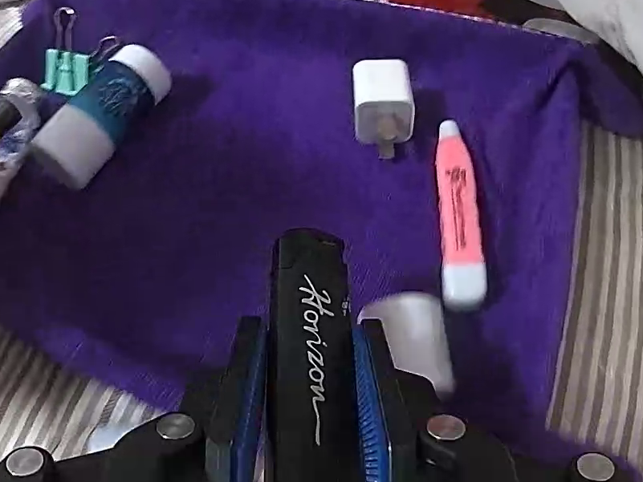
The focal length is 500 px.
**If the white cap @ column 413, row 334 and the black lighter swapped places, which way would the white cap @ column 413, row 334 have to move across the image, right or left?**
left

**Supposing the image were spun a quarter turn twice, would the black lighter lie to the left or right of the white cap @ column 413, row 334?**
right

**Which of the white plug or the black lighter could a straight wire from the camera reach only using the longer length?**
the white plug

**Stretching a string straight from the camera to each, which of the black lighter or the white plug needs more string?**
the white plug

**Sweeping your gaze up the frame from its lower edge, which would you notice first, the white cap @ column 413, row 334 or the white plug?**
the white cap

